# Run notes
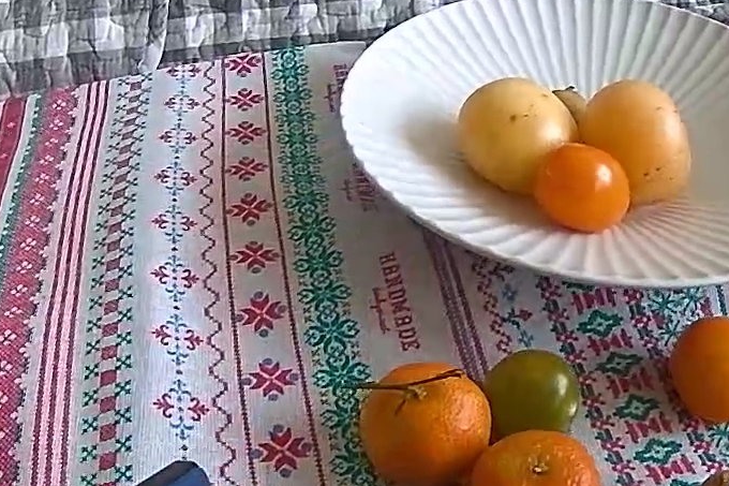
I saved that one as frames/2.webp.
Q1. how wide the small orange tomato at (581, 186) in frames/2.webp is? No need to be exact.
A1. Somewhere near 4 centimetres.

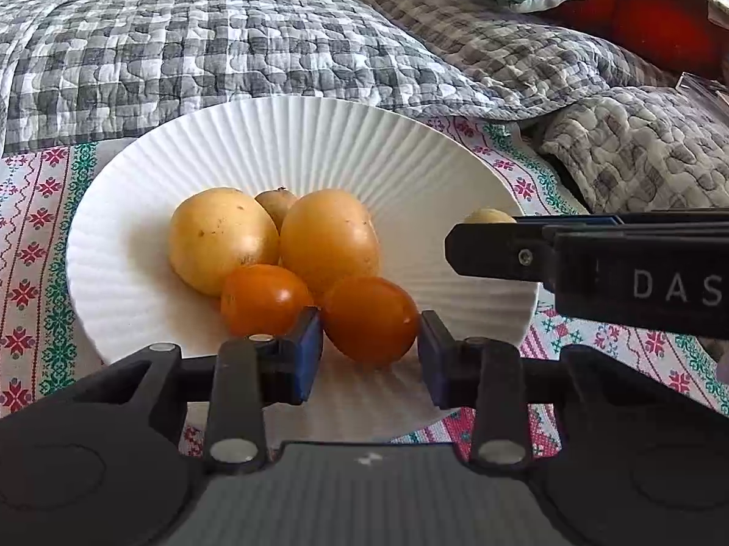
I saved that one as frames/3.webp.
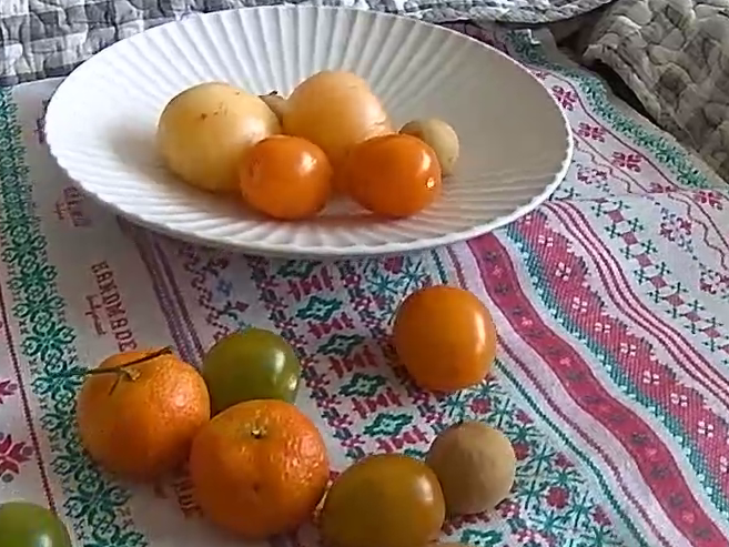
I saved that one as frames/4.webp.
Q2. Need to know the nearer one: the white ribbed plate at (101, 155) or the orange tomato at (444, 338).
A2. The orange tomato is nearer the lens.

